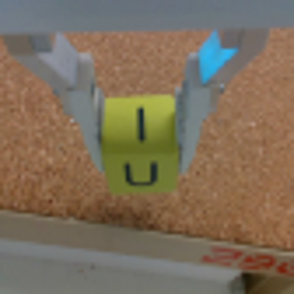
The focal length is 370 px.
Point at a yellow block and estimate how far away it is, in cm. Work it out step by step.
Position in the image: (141, 152)
Edges: (103, 143), (176, 143)
Span in the image = 176 − 103 = 73 px
Actual span ≈ 3.6 cm
Distance = focal length × actual span / span in the image = 370 × 3.6 / 73 = 18.2 cm
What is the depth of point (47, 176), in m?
0.24
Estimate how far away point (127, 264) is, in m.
0.32
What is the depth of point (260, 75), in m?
0.38
